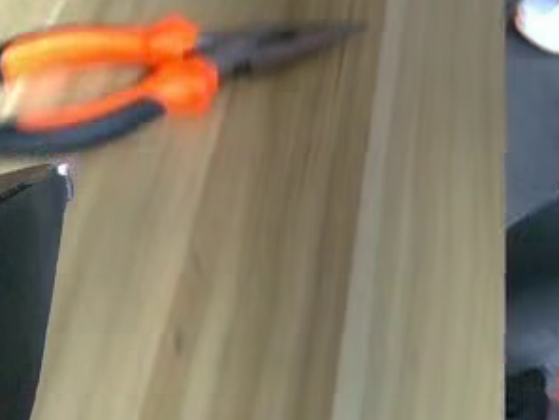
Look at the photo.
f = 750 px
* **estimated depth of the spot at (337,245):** 27.1cm
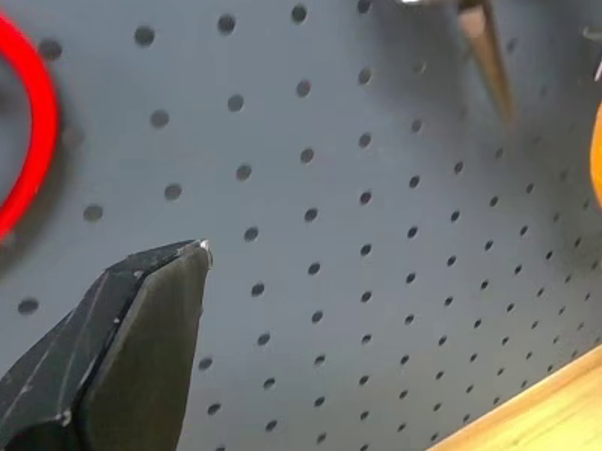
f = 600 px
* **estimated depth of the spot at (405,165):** 23.6cm
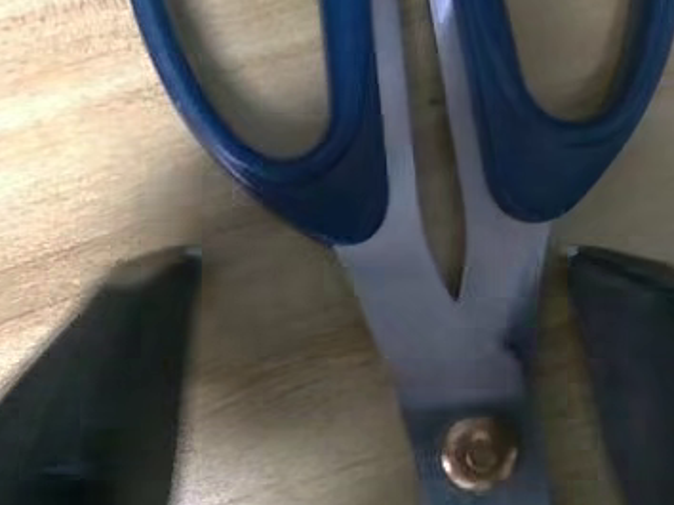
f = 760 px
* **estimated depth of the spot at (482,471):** 10.6cm
